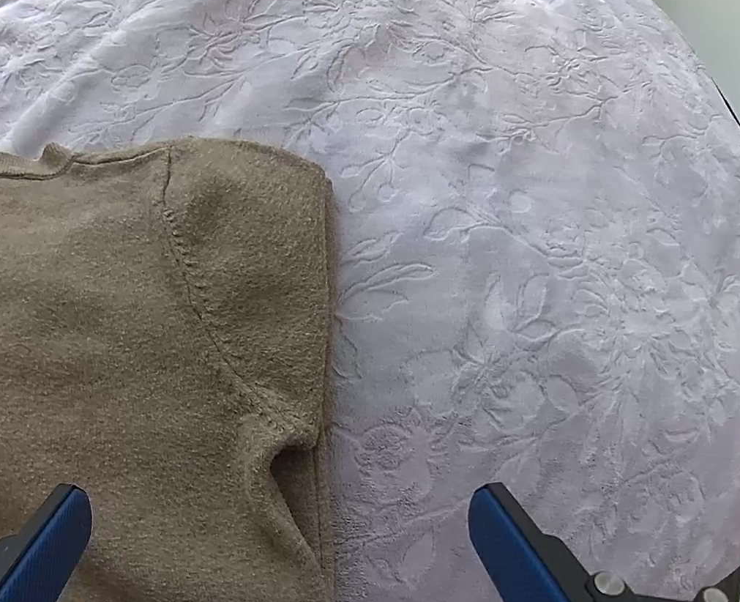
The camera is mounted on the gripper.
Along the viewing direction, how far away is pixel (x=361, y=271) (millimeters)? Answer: approximately 271 mm
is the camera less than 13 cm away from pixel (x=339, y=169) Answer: no
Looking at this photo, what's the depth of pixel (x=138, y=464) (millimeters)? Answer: approximately 182 mm
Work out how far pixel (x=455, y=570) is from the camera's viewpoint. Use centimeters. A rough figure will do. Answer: approximately 22 cm
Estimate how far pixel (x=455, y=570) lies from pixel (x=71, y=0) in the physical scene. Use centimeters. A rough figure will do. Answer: approximately 60 cm
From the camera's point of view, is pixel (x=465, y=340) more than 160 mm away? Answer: yes
